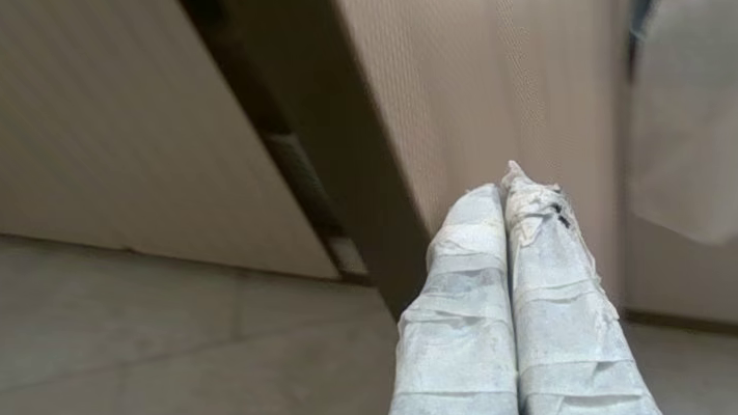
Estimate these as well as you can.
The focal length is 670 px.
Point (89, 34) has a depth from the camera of 77.9 cm.
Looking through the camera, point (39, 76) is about 87.9 cm away.
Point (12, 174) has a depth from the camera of 113.5 cm.
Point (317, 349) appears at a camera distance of 102.4 cm.
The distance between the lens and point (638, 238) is 71.7 cm.
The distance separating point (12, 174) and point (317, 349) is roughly 56.4 cm.
